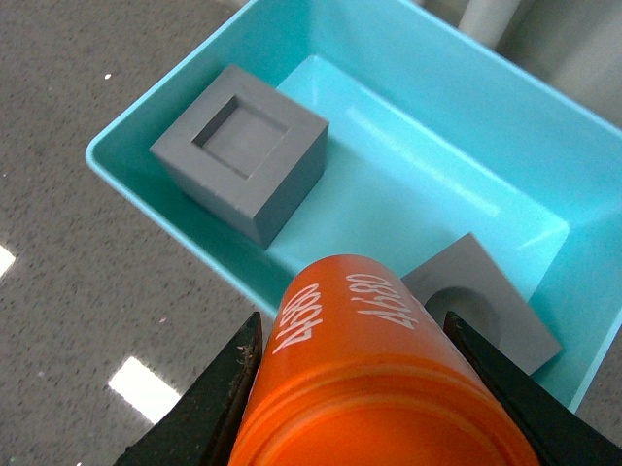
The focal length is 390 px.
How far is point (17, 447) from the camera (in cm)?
28.0
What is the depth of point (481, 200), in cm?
34.2
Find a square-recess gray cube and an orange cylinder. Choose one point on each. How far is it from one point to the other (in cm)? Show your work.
Square-recess gray cube: pixel (245, 150), depth ≈ 27.7 cm
Orange cylinder: pixel (363, 382), depth ≈ 5.7 cm
Gap across the image ≈ 10.0 cm
Depth gap = 27.7 − 5.7 = 22.0 cm
Total distance = √(gap across the image² + depth gap²) = √(10.0² + 22.0²) = 24.2 cm
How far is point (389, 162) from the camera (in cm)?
35.1
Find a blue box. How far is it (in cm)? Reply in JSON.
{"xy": [452, 145], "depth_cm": 35.6}
